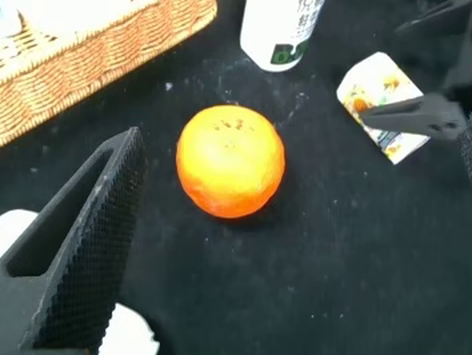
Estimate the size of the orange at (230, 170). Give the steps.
Physical size ~ 7.2 cm
Endpoints: (230, 106), (230, 218)
Apparent size = 218 - 106 = 112 px
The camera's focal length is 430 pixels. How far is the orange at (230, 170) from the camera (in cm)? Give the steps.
Depth = focal length * physical size / apparent size = 430 * 7.2 / 112 = 27.6 cm
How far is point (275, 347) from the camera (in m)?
0.281
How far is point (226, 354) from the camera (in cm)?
27.5
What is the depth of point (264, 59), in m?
0.364
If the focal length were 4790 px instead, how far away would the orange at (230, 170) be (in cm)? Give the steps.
Depth = focal length * physical size / apparent size = 4790 * 7.2 / 112 = 307.9 cm
